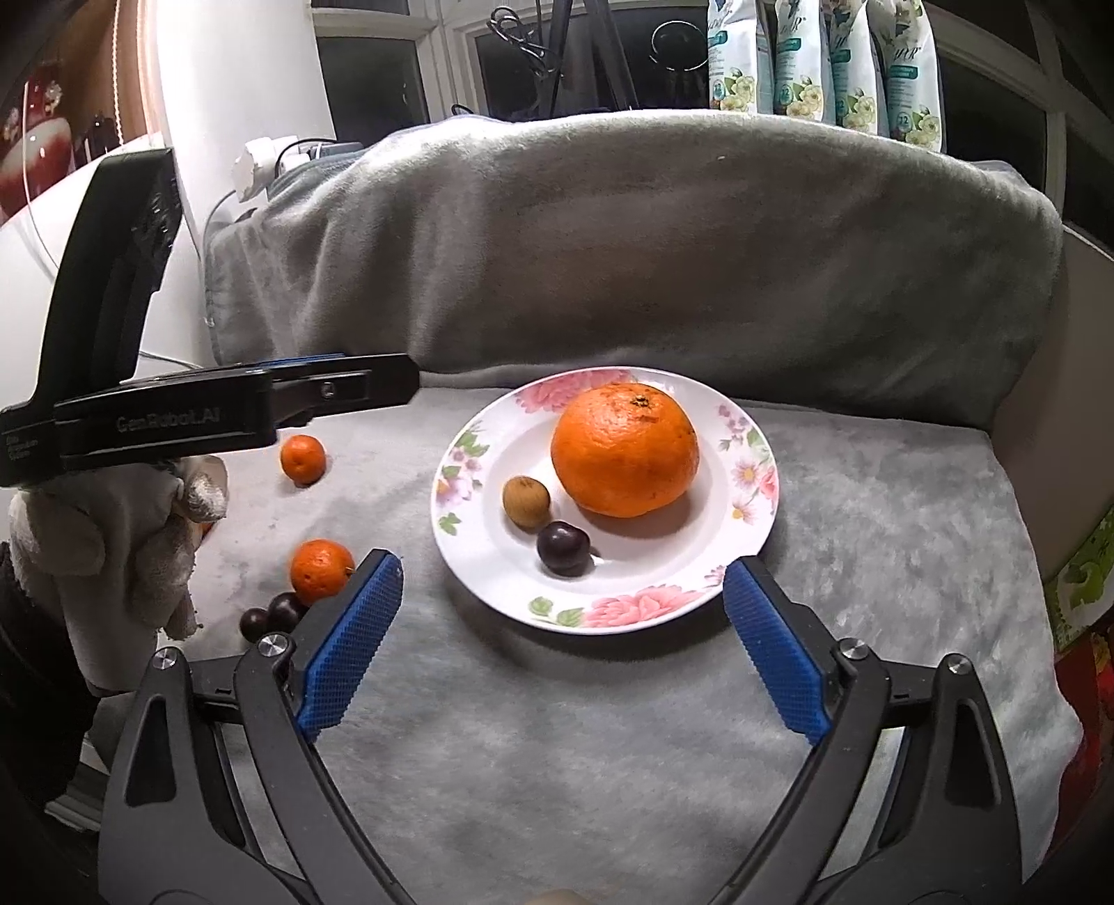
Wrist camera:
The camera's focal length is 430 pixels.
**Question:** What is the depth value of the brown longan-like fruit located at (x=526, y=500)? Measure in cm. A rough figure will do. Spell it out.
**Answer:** twenty-one centimetres

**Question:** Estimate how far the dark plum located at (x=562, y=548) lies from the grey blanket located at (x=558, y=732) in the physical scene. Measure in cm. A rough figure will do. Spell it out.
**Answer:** eight centimetres

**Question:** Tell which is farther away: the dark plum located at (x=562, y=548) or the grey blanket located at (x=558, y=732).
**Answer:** the dark plum

